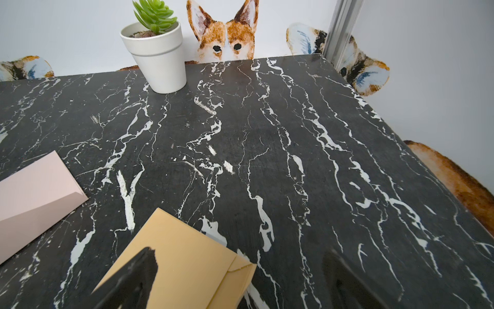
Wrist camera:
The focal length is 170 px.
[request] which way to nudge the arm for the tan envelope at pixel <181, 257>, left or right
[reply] Left.
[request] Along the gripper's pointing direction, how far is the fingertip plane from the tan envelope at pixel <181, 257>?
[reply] 1.5 in.
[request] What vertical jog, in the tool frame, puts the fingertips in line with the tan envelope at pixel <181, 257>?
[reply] Down 2.2 in.
